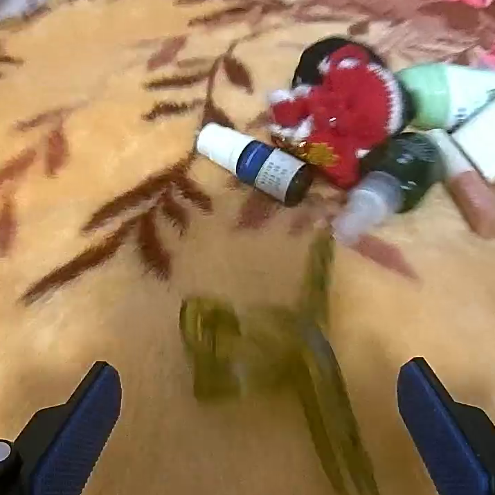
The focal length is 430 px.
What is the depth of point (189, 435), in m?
0.122
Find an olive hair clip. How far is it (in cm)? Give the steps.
Position in the image: (280, 363)
Edges: (194, 396), (341, 371)
Size in the image = sqrt((341 - 194)^2 + (396 - 371)^2) = 149 px
True size ≈ 4.8 cm
Distance from the camera = focal length * true size / size in the image = 430 * 4.8 / 149 = 13.9 cm
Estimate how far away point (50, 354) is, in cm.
14.1
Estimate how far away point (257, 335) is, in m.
0.147
